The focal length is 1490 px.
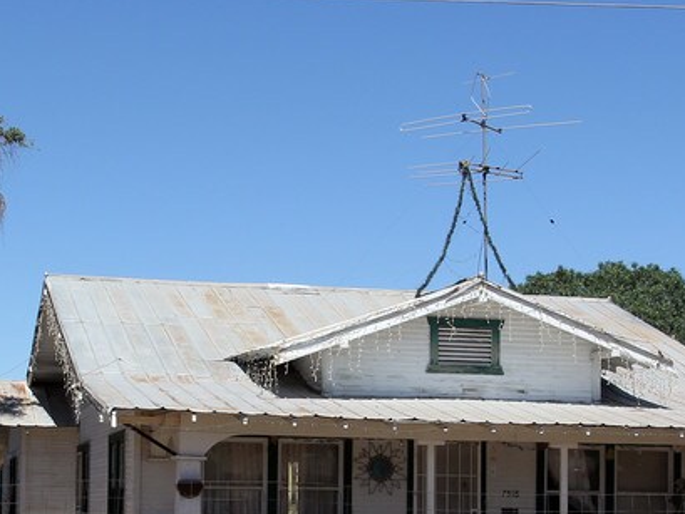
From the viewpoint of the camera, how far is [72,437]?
25692 millimetres

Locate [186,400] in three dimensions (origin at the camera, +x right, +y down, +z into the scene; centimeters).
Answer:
(-201, 186, 1905)

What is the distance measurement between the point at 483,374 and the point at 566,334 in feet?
4.83

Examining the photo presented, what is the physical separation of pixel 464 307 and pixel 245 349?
3.44 metres

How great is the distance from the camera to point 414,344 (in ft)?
73.1

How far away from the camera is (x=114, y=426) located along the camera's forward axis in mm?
19999

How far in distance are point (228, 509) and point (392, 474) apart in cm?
261

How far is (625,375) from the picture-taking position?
24.7m

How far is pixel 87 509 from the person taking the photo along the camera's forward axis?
2397 centimetres

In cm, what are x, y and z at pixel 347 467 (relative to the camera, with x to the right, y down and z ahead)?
(8, 315, 2210)

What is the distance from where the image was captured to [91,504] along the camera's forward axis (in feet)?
77.6

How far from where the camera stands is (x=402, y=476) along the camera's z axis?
2233 centimetres

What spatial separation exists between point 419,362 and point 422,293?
1.27 meters

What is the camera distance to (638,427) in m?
20.7

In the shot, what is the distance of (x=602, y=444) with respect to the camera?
2268 cm

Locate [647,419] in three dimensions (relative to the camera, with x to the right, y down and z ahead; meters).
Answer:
(4.34, 2.33, 21.36)
